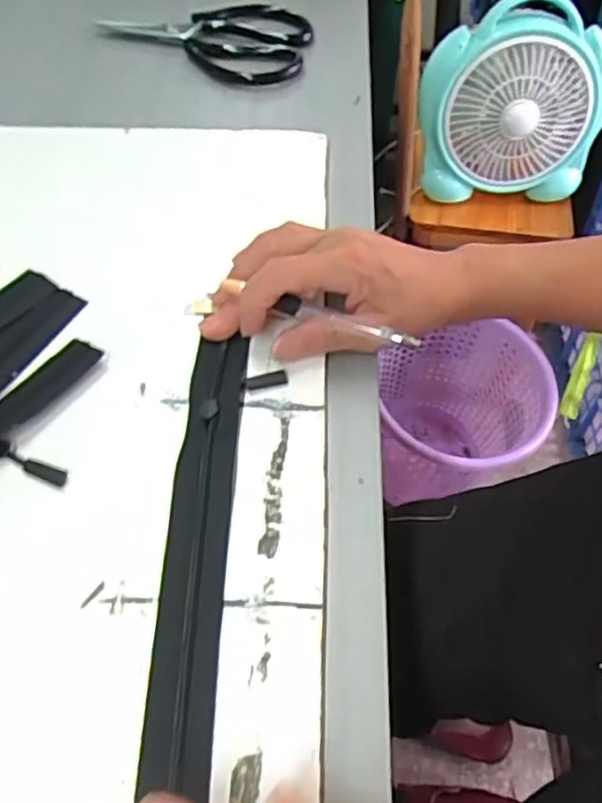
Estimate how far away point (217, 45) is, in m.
0.58
